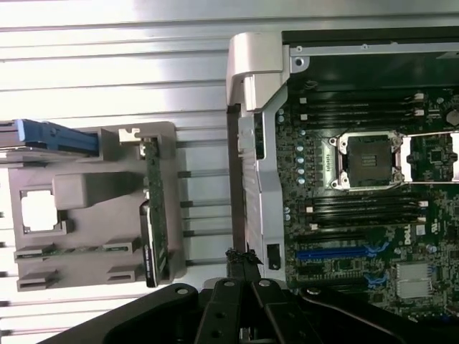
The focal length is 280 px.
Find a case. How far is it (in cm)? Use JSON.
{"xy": [258, 87], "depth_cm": 21.2}
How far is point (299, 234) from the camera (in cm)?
36.5
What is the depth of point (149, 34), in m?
0.371
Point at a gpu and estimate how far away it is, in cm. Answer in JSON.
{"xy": [155, 216], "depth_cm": 30.8}
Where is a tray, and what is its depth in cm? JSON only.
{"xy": [86, 187], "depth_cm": 23.1}
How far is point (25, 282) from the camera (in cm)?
34.3
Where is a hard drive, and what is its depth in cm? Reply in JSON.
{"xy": [53, 135], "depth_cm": 24.3}
